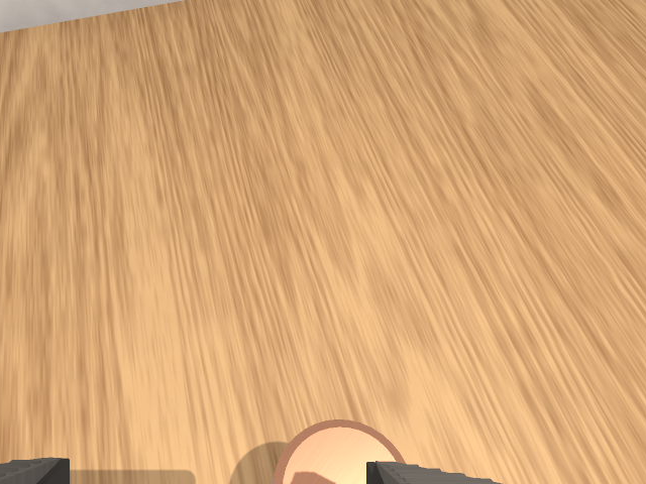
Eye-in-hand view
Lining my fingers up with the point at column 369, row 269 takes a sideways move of 8 cm right.
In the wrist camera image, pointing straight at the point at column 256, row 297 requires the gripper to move up.
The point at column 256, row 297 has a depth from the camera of 39 cm.
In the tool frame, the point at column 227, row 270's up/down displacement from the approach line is 4 cm up.
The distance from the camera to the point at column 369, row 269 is 40 cm.
